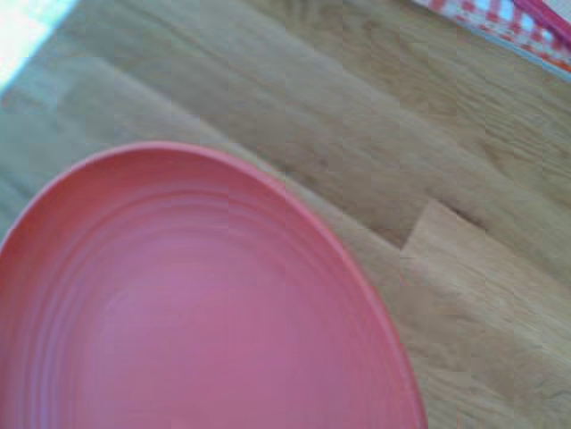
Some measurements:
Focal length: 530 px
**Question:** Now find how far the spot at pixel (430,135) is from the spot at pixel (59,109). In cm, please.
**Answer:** 27.9 cm

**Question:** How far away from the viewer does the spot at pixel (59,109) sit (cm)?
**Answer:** 37.7 cm

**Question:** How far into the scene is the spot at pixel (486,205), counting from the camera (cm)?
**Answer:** 42.7 cm

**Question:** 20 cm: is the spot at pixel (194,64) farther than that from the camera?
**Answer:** Yes

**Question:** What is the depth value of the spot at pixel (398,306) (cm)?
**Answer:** 39.7 cm

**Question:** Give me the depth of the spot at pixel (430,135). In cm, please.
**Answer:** 43.0 cm

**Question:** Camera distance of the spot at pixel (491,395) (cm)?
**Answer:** 39.7 cm

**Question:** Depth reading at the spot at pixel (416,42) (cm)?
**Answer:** 44.3 cm

